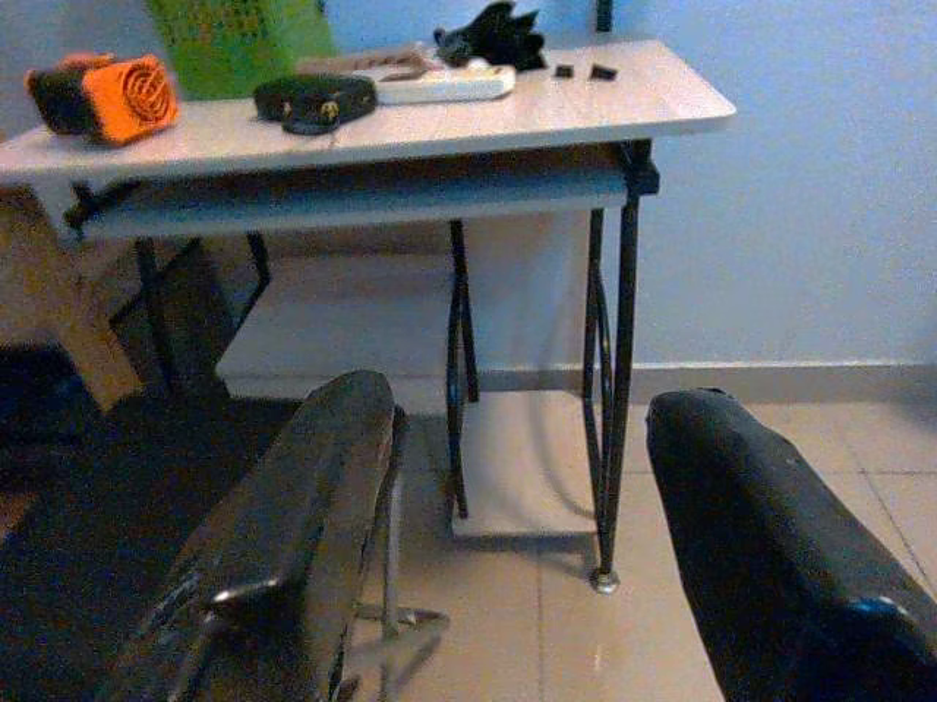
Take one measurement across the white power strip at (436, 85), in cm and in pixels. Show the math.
Physical span ~ 13.5 cm
Edge pixels: (377, 89), (514, 81)
Span in the image = sqrt((514 - 377)**2 + (89 - 81)**2) = 137 px
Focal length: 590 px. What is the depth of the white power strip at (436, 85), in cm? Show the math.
Distance from the camera = focal length * physical span / span in the image = 590 * 13.5 / 137 = 58.1 cm
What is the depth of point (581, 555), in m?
0.96
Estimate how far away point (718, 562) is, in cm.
7.5
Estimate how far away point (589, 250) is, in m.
0.96
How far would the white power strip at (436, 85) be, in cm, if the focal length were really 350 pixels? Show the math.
Distance from the camera = focal length * physical span / span in the image = 350 * 13.5 / 137 = 34.5 cm
